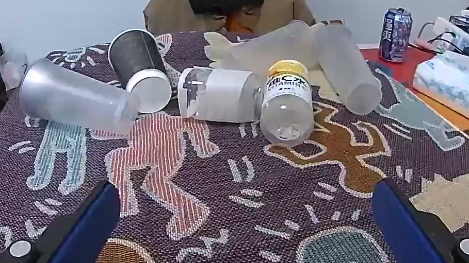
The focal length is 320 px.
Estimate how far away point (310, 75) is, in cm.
54.9
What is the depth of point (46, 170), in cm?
30.5
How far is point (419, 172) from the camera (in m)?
0.328
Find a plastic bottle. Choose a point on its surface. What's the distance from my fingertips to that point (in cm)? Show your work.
Where the fingertips would meet: pixel (244, 176), depth ≈ 13.1 cm
Plastic bottle: pixel (286, 122), depth ≈ 35.5 cm
Ahead = object depth - fingertip depth = 35.5 - 13.1 = 22.4 cm
Right of the fingertips ≈ 4.7 cm
Down from the fingertips ≈ -0.2 cm
Total distance = √(ahead² + right² + down²) = √(22.4² + 4.7² + (-0.2)²) = 22.9 cm
